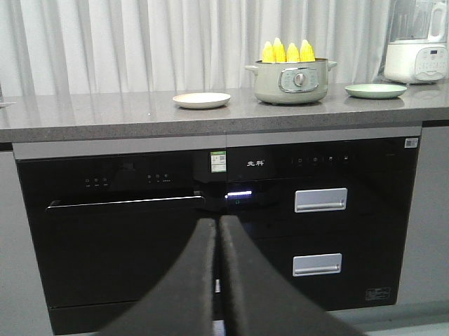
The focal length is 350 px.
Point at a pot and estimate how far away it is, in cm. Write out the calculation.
Pixel: (289, 82)
Edge pixels: (290, 62), (292, 104)
Size in the image = sqrt((292 - 290)^2 + (104 - 62)^2) = 42 px
Physical size ≈ 13.0 cm
Depth = focal length * physical size / size in the image = 350 * 13.0 / 42 = 108.3 cm
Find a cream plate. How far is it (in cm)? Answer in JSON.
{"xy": [201, 99], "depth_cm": 121.9}
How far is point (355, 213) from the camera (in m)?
1.122
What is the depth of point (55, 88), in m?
1.559
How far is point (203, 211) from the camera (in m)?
1.060
